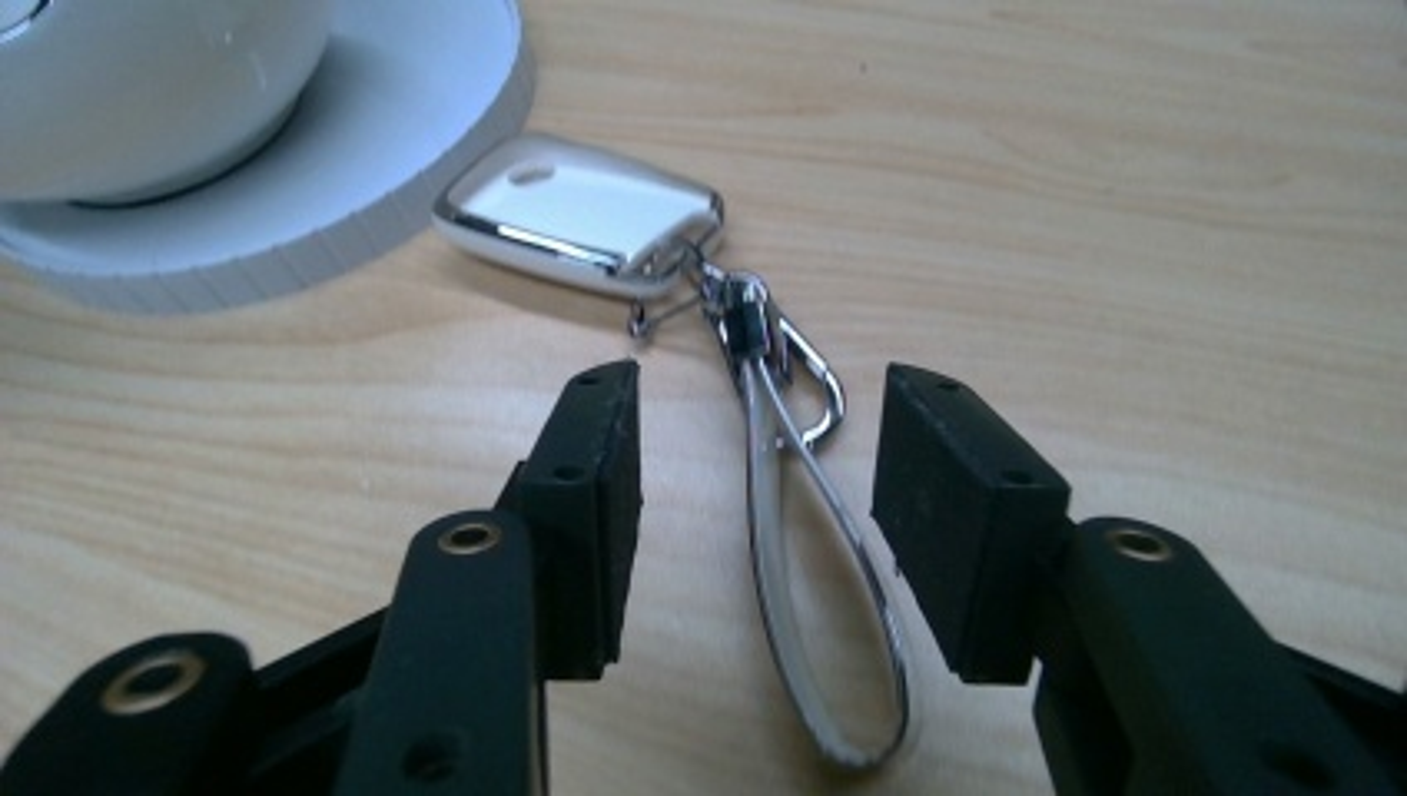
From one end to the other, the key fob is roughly 67 millimetres.
